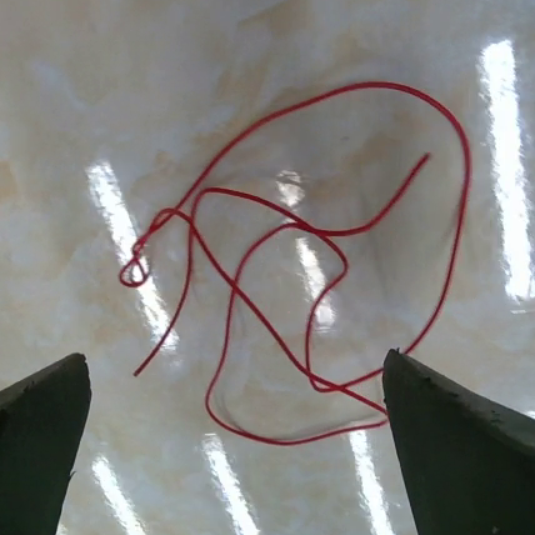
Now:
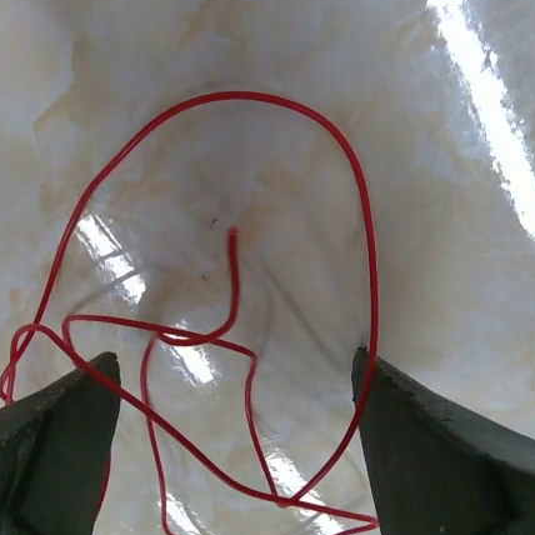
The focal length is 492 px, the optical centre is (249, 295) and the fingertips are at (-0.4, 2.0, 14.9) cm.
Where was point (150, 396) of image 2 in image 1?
[241, 275]
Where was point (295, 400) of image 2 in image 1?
[356, 306]
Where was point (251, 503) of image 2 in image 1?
[283, 386]
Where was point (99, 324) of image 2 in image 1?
[227, 198]
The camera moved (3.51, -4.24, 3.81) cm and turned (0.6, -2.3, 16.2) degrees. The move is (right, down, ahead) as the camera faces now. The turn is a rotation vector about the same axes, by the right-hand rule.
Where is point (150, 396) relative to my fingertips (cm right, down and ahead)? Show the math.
Match in image 1: (241, 275)
Lens distortion: small
With the camera's turn undone = (241, 275) rotated by (-0.6, 2.3, -16.2) degrees = (256, 280)
Shift in y = 280 - 396 = -116 px
Pixels from centre = 280 - 295 = -15 px
Depth = (focal length · move down - pixels from centre · move ahead) / shift = (492 · (-4.24) - (-15) · 3.81) / (-116) = (-2086.08 - (-57.15)) / (-116) = -2028.93 / (-116) = 17.5 cm
Right of the camera = (x - centre x) · depth / focal length = (150 - 249) · 17.5 / 492 = -3.5 cm
Down from the camera = (y - centre y) · depth / focal length = (396 - 295) · 17.5 / 492 = 3.6 cm
Offset = (right, down, depth) - fingertips = (-3.5, 3.6, 17.5) - (-0.4, 2.0, 14.9) = (-3.1, 1.6, 2.6) cm
If I closed now, would that point be between the fingertips? no
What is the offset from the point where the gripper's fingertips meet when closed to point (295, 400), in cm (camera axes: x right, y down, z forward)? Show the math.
Match in image 1: (356, 306)
Lens distortion: small
With the camera's turn undone = (356, 306) rotated by (-0.6, 2.3, -16.2) degrees = (376, 278)
Shift in y = 278 - 400 = -122 px
Pixels from centre = 278 - 295 = -17 px
Depth = (focal length · move down - pixels from centre · move ahead) / shift = (492 · (-4.24) - (-17) · 3.81) / (-122) = (-2086.08 - (-64.77)) / (-122) = -2021.31 / (-122) = 16.6 cm
Right of the camera = (x - centre x) · depth / focal length = (295 - 249) · 16.6 / 492 = 1.6 cm
Down from the camera = (y - centre y) · depth / focal length = (400 - 295) · 16.6 / 492 = 3.5 cm
Offset = (right, down, depth) - fingertips = (1.6, 3.5, 16.6) - (-0.4, 2.0, 14.9) = (2.0, 1.5, 1.7) cm
If I closed now, would that point be between the fingertips? no
